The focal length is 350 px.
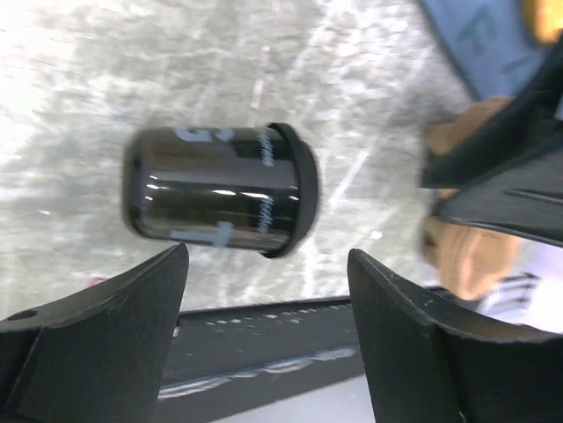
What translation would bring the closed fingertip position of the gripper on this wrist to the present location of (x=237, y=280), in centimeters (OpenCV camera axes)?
(-3.2, 4.1, 15.1)

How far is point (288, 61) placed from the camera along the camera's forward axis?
253 millimetres

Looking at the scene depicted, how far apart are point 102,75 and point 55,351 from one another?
0.183 meters

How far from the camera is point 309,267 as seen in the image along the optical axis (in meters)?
0.339

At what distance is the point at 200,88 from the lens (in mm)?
229

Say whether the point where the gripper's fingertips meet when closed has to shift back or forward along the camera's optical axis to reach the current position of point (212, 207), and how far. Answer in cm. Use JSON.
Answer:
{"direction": "forward", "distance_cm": 3.3}

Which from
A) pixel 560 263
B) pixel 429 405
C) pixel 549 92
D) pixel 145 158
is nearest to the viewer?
pixel 429 405

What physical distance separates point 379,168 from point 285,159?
0.177 m

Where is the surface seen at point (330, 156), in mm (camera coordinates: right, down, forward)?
(44, -50, 303)

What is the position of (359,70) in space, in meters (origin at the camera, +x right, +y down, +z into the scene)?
(0.066, -0.119, 0.287)

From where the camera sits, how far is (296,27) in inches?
9.73

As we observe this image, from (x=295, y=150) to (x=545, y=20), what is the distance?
349mm

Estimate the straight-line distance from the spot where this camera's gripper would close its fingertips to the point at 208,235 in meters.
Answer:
0.056

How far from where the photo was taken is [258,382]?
0.352 m

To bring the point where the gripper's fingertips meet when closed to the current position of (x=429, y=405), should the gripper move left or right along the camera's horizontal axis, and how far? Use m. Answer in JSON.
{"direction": "right", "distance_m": 0.037}

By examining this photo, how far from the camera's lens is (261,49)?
240mm

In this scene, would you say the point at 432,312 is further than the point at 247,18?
No

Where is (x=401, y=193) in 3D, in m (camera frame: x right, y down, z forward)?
(0.130, -0.022, 0.369)

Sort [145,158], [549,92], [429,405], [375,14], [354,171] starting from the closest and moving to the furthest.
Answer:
[429,405], [145,158], [549,92], [375,14], [354,171]

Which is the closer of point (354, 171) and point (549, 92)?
point (549, 92)

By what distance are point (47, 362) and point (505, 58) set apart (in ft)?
1.532

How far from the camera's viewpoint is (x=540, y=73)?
0.207 m

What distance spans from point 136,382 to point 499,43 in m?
0.439

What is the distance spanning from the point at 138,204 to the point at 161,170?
21 millimetres

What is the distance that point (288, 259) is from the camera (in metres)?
0.322

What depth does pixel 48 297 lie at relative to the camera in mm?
228

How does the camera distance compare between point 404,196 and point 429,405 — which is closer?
point 429,405
